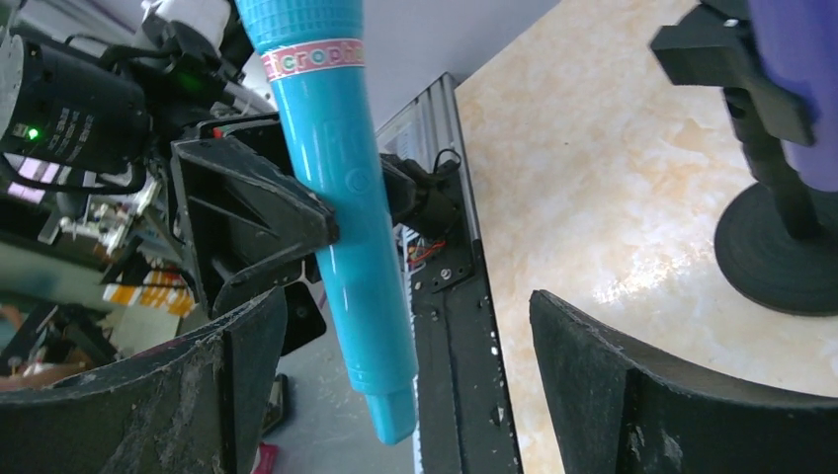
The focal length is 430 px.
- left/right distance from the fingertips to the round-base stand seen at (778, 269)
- right 25.6 cm
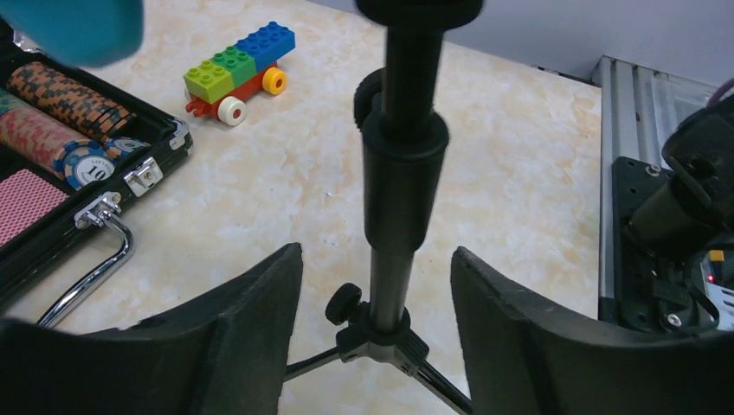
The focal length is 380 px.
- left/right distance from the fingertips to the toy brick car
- left 13.3 cm
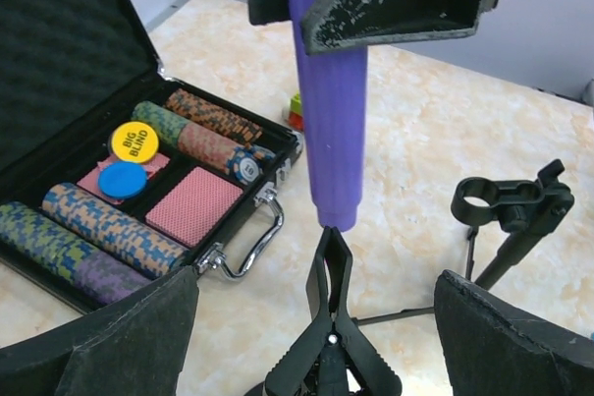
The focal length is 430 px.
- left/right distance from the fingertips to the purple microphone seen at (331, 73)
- right 0.9 cm
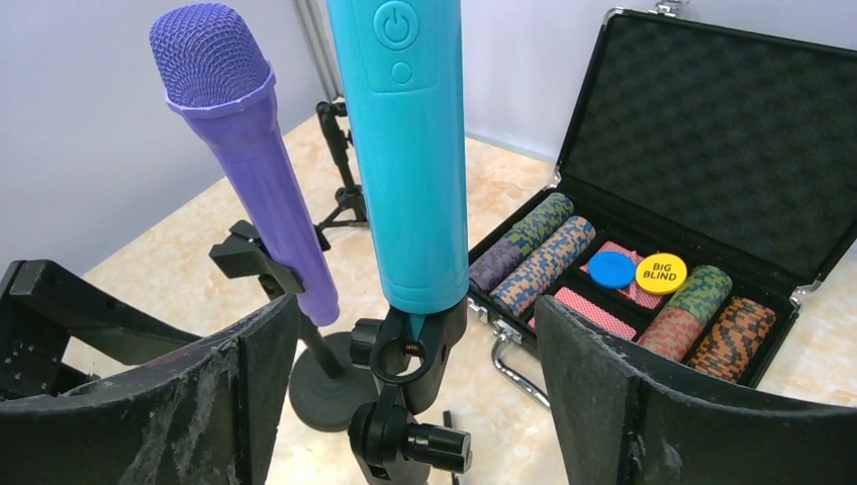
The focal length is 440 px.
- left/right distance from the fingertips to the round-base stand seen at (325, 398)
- left 10.1 cm
